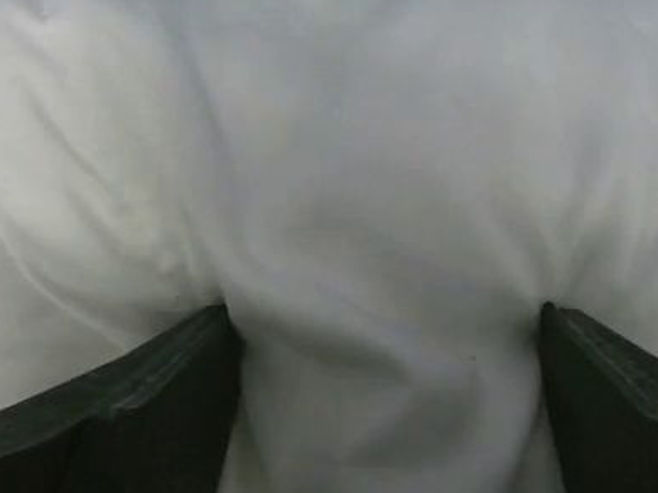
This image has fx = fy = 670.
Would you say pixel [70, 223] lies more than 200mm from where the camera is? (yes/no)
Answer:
No
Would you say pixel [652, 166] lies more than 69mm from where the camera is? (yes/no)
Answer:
Yes
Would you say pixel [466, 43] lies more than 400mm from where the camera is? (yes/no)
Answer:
No
